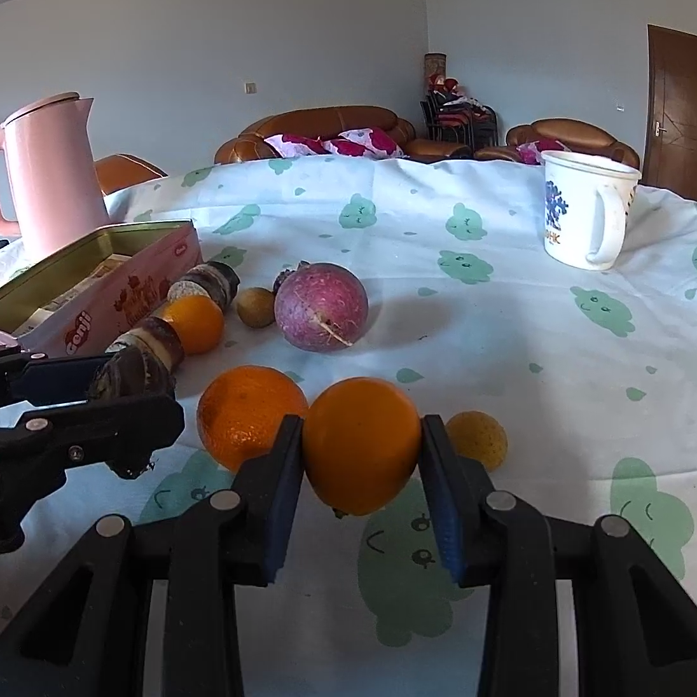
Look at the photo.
Judging by depth from the camera, is the reddish purple fruit at <320, 308> closer or farther than the pink kettle?
=> Closer.
camera fixed. does the white mug move left or right to get centred horizontally?
=> Left.
Judging by the image, which way, down or up, should the reddish purple fruit at <320, 308> go to reach the white mug?
=> Up.
